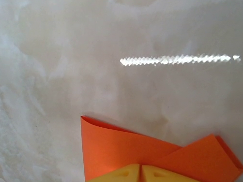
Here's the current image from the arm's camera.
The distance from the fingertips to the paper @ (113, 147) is 0.8 in.
